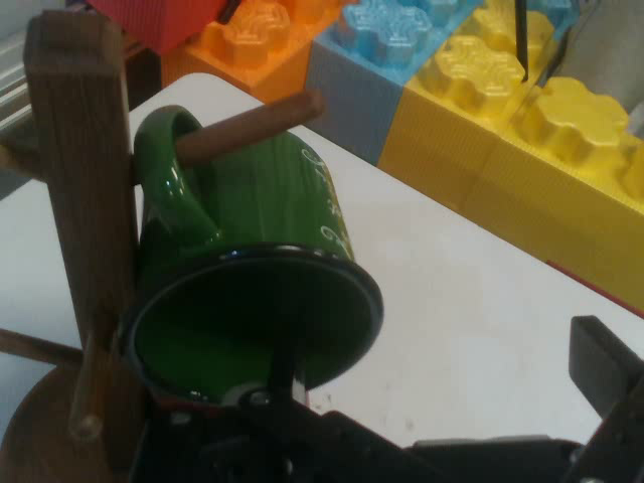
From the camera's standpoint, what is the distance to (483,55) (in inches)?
33.88

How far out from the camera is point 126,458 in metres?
0.346

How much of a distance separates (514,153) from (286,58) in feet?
1.091

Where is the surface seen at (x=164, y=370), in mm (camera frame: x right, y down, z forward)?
(-57, 47, 220)

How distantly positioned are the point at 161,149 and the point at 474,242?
0.426m

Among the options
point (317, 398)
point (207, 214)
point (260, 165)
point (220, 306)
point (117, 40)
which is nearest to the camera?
point (117, 40)

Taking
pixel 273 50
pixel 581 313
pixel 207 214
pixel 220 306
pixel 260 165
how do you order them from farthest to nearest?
pixel 273 50
pixel 581 313
pixel 220 306
pixel 260 165
pixel 207 214

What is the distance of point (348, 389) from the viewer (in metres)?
0.449

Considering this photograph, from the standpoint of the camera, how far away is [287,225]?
7.54 inches

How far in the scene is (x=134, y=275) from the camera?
0.210 meters

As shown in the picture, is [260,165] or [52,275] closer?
[260,165]

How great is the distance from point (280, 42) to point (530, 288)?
485 millimetres

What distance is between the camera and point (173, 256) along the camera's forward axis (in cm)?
18.6

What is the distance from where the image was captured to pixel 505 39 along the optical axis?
0.905 metres

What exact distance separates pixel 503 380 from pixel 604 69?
627 millimetres

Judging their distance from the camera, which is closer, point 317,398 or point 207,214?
point 207,214

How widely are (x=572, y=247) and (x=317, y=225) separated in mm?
748

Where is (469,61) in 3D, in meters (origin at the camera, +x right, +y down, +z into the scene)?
(0.202, -0.247, 0.846)

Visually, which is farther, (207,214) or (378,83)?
(378,83)

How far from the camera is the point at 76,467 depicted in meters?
0.363

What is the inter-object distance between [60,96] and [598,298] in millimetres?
510

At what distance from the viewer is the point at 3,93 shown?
67.4 cm

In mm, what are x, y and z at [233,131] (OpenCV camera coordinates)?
(-26, -32, 178)
